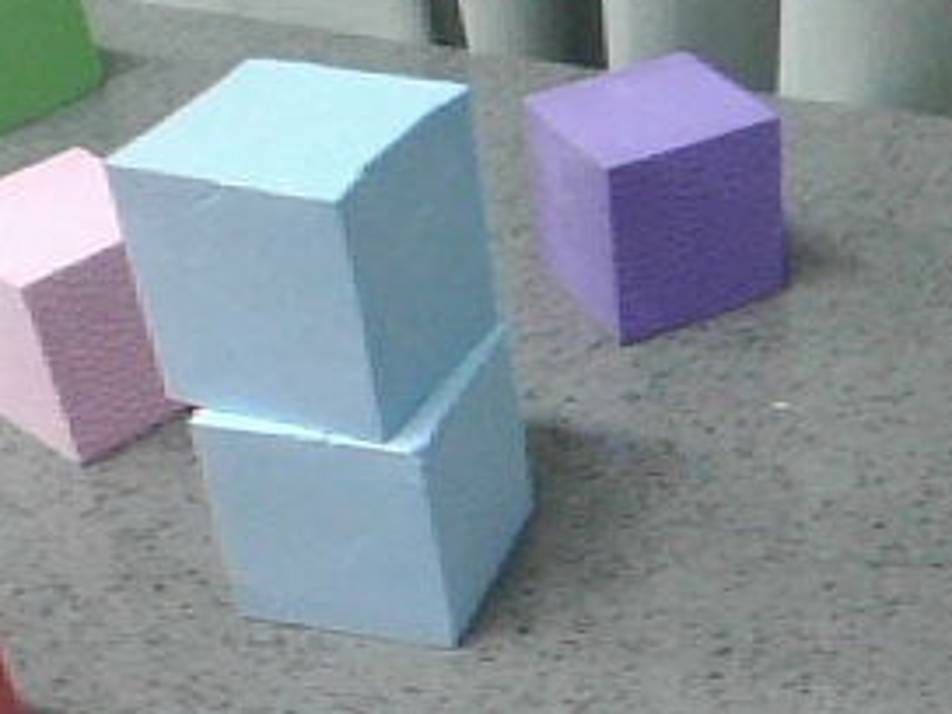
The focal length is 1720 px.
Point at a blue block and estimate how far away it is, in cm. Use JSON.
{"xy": [306, 236], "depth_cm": 36.5}
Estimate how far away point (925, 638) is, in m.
0.425
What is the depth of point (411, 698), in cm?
41.9
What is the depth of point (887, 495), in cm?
47.1
